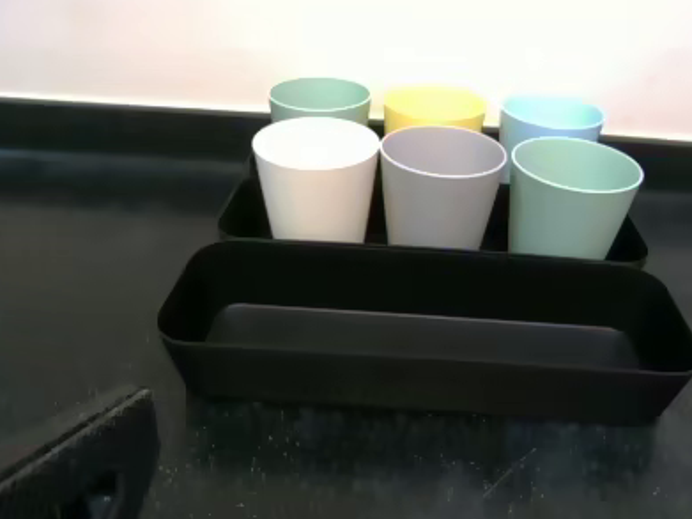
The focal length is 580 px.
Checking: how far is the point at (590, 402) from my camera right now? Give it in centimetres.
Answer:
Estimated at 26.6 centimetres.
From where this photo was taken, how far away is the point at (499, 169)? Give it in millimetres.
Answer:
The camera is 317 millimetres from the point at (499, 169).
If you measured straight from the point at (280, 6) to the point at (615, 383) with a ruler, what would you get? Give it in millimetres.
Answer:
About 362 millimetres.
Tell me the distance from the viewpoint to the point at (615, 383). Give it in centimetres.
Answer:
That's 25.6 centimetres.
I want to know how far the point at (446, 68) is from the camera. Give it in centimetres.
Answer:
Somewhere near 44.8 centimetres.
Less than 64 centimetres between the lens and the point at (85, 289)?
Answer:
Yes
